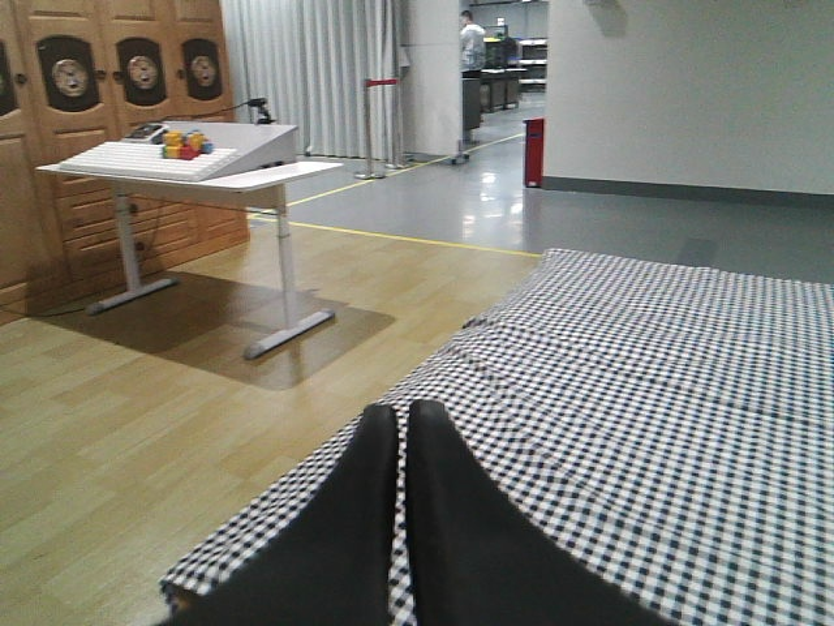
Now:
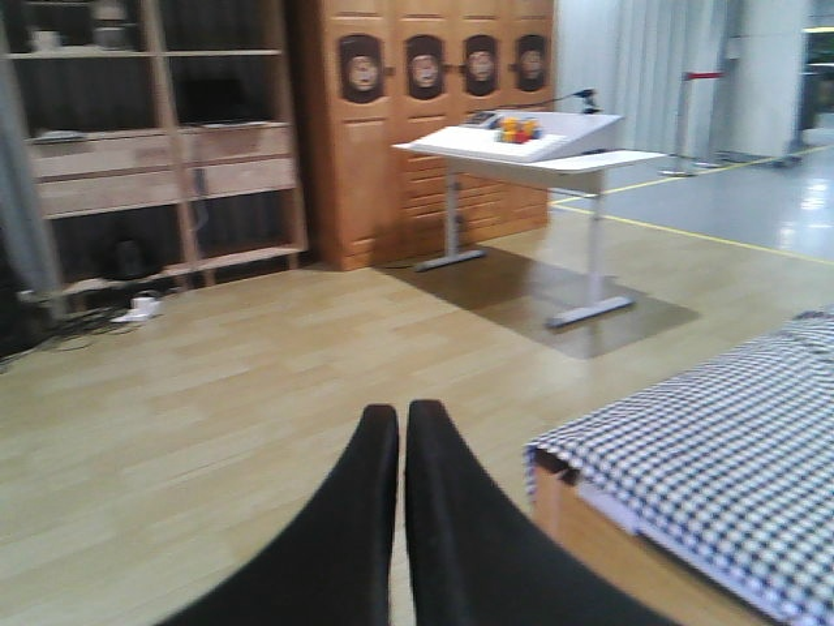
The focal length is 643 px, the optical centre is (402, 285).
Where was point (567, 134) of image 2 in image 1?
[239, 148]
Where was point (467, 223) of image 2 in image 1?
[152, 249]
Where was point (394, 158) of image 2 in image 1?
[43, 182]
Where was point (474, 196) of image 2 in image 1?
[155, 218]
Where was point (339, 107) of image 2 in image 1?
out of view
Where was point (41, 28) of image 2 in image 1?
out of view
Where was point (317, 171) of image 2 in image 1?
out of view
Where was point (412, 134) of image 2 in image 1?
[63, 153]
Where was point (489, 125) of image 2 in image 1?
[153, 140]
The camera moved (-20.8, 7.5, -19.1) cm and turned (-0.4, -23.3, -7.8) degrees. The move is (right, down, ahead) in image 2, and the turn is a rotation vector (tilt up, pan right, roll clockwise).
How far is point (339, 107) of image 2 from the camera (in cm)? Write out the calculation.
In image 1: out of view, so can't triangulate
Estimated depth ~ 314.4 cm
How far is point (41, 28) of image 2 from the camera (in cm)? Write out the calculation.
In image 1: out of view, so can't triangulate
Estimated depth ~ 271.1 cm
